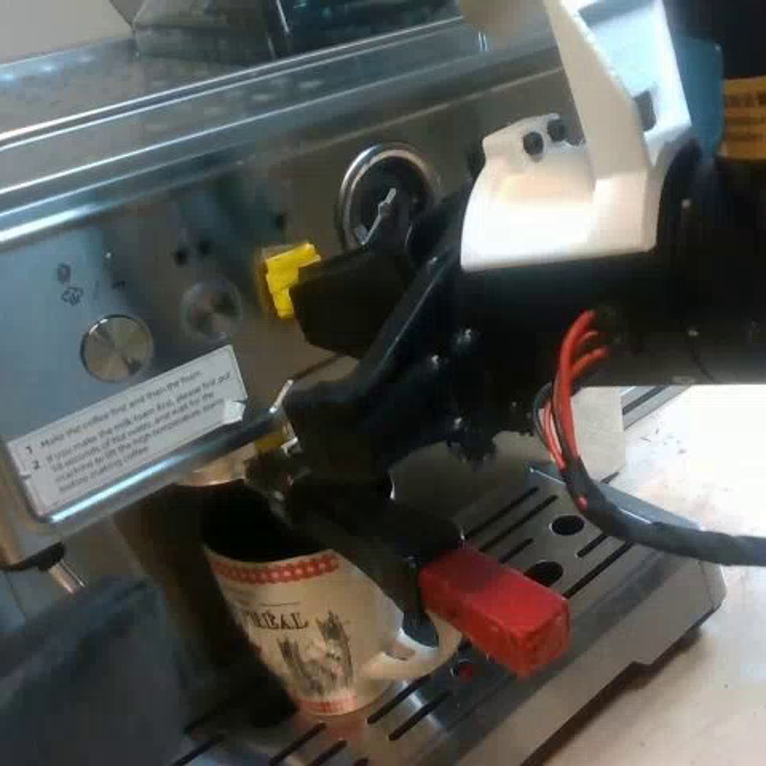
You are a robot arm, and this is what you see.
[request] Which horizontal direction in the frame leads the red-ended handle to the mug? Format: JSON
[reply] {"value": "left"}
[request] With respect to the picture, does the gauge head down or up to reach the red-ended handle? Format: JSON
[reply] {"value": "down"}
[request] To place the red-ended handle at the espresso machine @ [144, 208], which direction across the image would it travel, left or right? Format: JSON
[reply] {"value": "left"}
[request] Is the measured width of the red-ended handle below 50 mm? Format: JSON
[reply] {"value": true}
[request] Judging by the image, which way, down or up, should the mug go to reach the gauge? Format: JSON
[reply] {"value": "up"}
